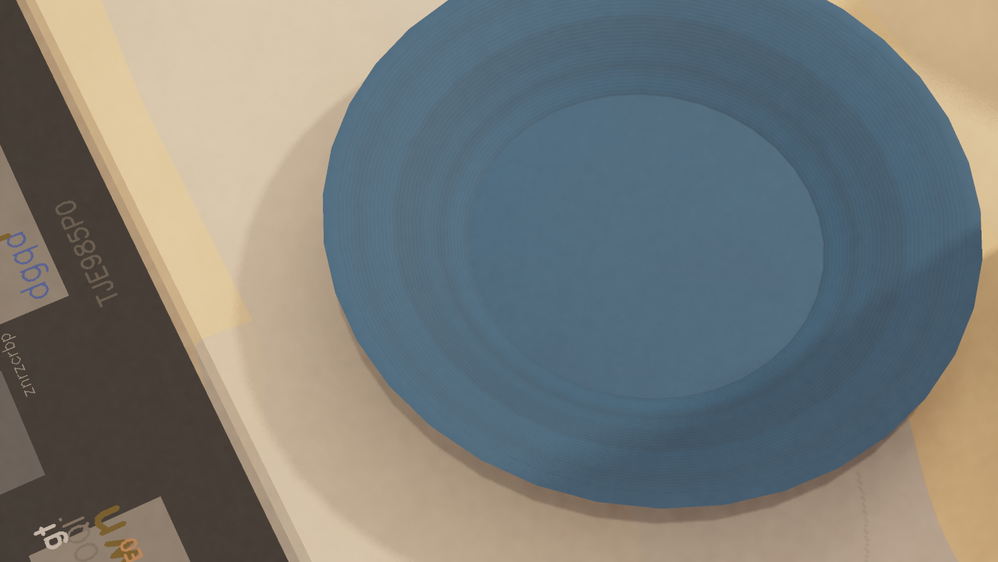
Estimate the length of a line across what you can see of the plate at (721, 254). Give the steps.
Physical span ≈ 13.9 cm
Endpoints: (326, 254), (981, 254)
Span in pixels = 981 - 326 = 655 px
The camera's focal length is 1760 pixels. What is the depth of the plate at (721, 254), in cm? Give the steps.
Distance from the camera = focal length × physical span / span in pixels = 1760 × 13.9 / 655 = 37.3 cm
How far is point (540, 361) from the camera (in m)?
0.377
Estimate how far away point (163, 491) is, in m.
1.135
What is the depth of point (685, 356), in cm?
37.8
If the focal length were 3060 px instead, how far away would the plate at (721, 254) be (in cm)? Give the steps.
Distance from the camera = focal length × physical span / span in pixels = 3060 × 13.9 / 655 = 64.9 cm
